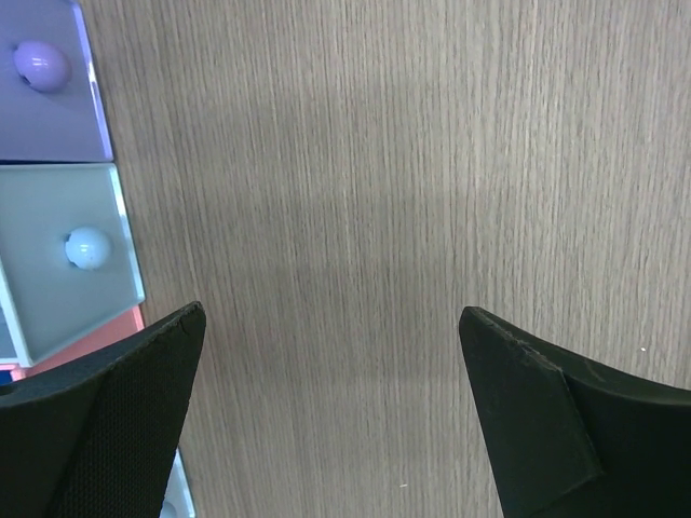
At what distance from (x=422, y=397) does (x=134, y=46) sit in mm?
224

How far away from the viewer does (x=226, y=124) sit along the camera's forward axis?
0.660 feet

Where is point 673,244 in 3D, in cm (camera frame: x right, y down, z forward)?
(14.8, -0.8, 19.0)

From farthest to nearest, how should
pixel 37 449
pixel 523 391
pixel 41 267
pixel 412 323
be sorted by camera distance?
pixel 412 323 > pixel 41 267 > pixel 523 391 > pixel 37 449

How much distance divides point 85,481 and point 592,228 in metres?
0.205

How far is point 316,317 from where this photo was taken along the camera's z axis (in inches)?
8.65

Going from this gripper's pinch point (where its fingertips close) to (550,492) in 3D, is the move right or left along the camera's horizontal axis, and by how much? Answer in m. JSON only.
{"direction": "right", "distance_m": 0.047}

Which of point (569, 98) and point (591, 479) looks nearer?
point (591, 479)

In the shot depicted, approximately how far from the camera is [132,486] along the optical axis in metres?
0.096

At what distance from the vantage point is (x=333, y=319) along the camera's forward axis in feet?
0.718

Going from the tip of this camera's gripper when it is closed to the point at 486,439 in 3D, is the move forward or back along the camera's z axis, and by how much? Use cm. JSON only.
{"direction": "back", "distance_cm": 2.3}

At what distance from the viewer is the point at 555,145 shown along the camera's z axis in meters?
0.186

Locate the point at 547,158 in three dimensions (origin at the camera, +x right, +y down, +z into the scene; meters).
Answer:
(0.090, -0.046, 0.187)

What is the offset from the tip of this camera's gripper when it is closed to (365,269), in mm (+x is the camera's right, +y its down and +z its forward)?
(13, -14, 61)

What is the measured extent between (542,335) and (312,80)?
164mm

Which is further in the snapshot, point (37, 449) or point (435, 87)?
point (435, 87)

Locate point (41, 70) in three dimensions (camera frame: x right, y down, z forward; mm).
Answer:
(-118, -74, 162)

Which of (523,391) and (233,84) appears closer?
(523,391)

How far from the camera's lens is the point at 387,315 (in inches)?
8.46

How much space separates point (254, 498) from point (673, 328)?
0.802ft

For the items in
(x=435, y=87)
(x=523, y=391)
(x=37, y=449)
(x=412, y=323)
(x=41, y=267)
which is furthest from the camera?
(x=412, y=323)

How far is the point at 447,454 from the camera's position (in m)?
0.230

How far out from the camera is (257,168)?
205 millimetres

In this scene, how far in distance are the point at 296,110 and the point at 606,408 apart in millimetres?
170

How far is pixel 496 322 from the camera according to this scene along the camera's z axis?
0.410 feet

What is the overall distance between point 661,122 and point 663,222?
0.044 metres

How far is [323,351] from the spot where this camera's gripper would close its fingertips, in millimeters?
81
